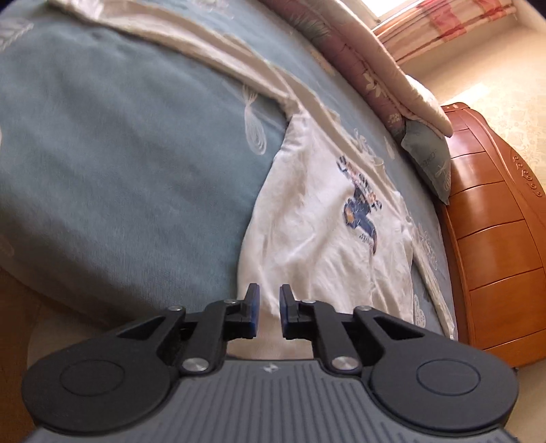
(1) Please report the distance between the lens and the point at [328, 280]. A rough figure will do. Spell it out.
Solution: two hundred eighty-three millimetres
(2) Who's farther from the camera here, the point at [410, 174] or the point at [255, 252]?
Solution: the point at [410, 174]
(3) What's the camera's distance to the point at [268, 208]? A rough figure will do. Spell it out.
Solution: two hundred forty-nine millimetres
(4) What's the camera depth reading for the point at [439, 129]? A rough figure will do. Spell it out.
Solution: nine hundred sixty-eight millimetres
(5) I want to know how far the point at [305, 37] is from the camera. A rough figure will do. Spell it out.
Solution: seven hundred sixty-nine millimetres
(6) How far would I have to move to get from the point at [305, 37] to the point at [439, 129] in a straight line? A rough figure will do. Spell it out.
Solution: seven hundred sixty millimetres
(7) the depth at the point at [353, 94]? A rough figure will do. Spell it out.
Solution: eight hundred twenty millimetres
(8) How far are the point at [410, 174] and the point at [328, 280] from each other? A rough figure will do. Spell it out.
Solution: eight hundred sixty-four millimetres
